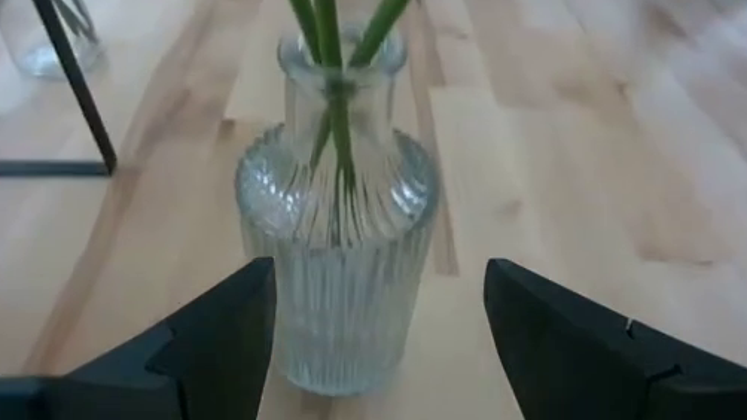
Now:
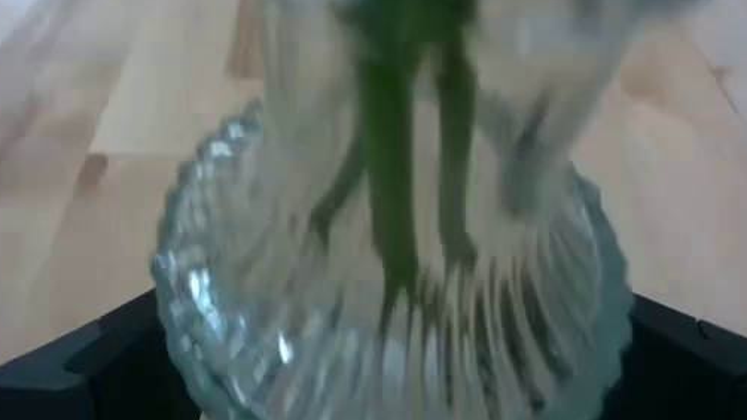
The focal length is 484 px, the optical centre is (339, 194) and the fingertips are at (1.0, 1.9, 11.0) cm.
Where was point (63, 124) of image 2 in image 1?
[205, 104]
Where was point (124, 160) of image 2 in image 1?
[244, 122]
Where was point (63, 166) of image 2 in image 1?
[208, 125]
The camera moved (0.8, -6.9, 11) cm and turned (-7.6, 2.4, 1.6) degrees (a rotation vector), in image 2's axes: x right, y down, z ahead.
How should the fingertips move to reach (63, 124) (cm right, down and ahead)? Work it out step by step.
Same point in image 1: (205, 104)
Lens distortion: small
Corrected for the turn = (205, 104) rotated by (7.6, -2.4, -1.6) degrees = (174, 38)
Disparity in x = 174 - 63 = 111 px
Pixels from centre = 174 - 339 = -165 px
Depth = (focal length * move right - pixels from centre * move ahead) / disparity = (484 * 0.8 - (-165) * 11) / 111 = (387.2 - (-1815)) / 111 = 2202.2 / 111 = 19.8 cm
Right of the camera ~ -11.4 cm
Down from the camera ~ -2.9 cm
From the fingertips = (right, down, depth) - fingertips = (-11.4, -2.9, 19.8) - (1.0, 1.9, 11.0) = (-12.4, -4.8, 8.8) cm
If I closed now, would that point be between the fingertips? no
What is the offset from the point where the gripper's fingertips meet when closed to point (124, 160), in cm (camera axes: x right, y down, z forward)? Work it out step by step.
Same point in image 1: (244, 122)
Lens distortion: small
Corrected for the turn = (244, 122) rotated by (7.6, -2.4, -1.6) degrees = (217, 57)
Disparity in y = 57 - 160 = -103 px
Pixels from centre = 57 - 194 = -137 px
Depth = (focal length * move down - pixels from centre * move ahead) / disparity = (484 * (-6.9) - (-137) * 11) / (-103) = (-3339.6 - (-1507)) / (-103) = -1832.6 / (-103) = 17.8 cm
Right of the camera = (x - centre x) * depth / focal length = (124 - 339) * 17.8 / 484 = -7.9 cm
Down from the camera = (y - centre y) * depth / focal length = (160 - 194) * 17.8 / 484 = -1.3 cm
From the fingertips = (right, down, depth) - fingertips = (-7.9, -1.3, 17.8) - (1.0, 1.9, 11.0) = (-8.9, -3.2, 6.8) cm
If I closed now, would that point be between the fingertips? no
